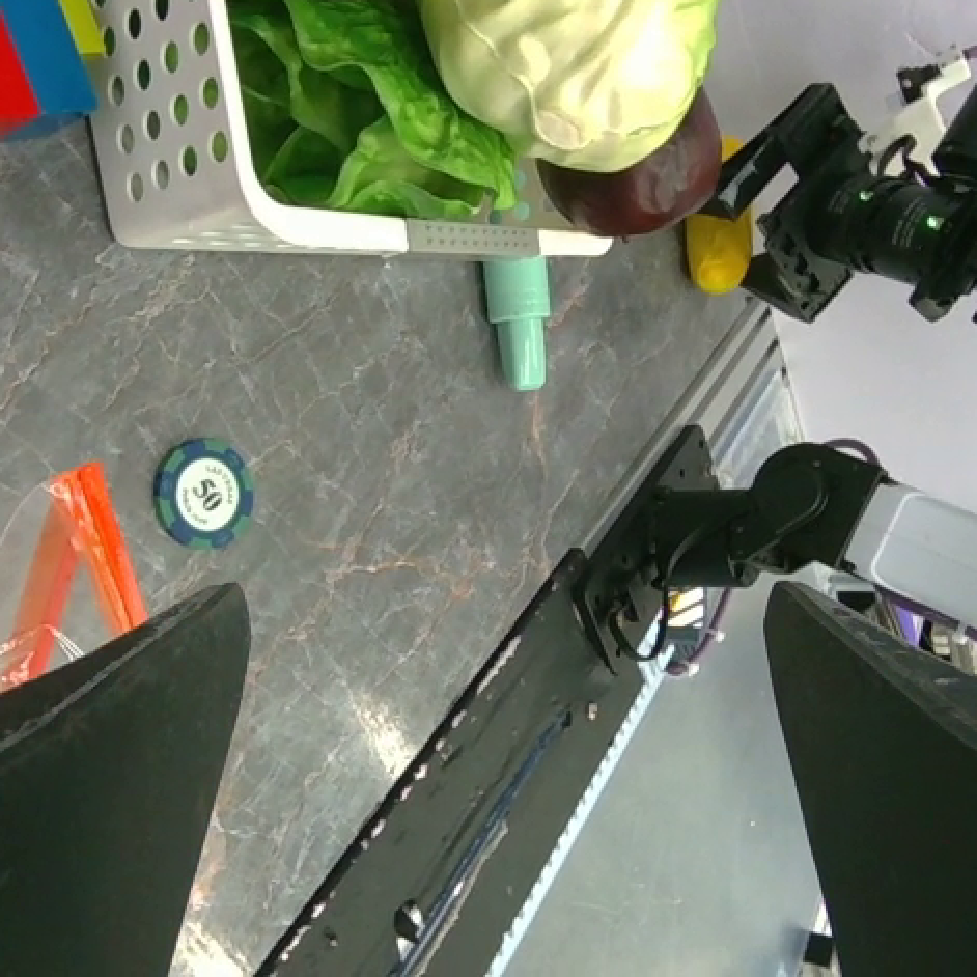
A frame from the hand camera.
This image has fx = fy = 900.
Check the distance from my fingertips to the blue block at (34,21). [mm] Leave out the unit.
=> 225
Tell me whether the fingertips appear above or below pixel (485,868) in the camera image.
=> above
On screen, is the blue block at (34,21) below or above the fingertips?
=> above
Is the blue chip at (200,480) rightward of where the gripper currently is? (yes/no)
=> no
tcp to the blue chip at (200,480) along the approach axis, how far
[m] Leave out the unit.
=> 0.125
